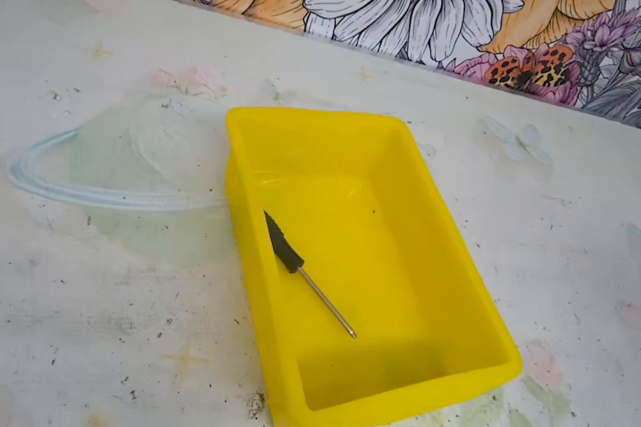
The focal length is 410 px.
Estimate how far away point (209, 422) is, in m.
0.282
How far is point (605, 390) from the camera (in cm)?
40.9
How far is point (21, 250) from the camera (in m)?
0.303
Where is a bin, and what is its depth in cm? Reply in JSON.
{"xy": [398, 402], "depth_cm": 25.3}
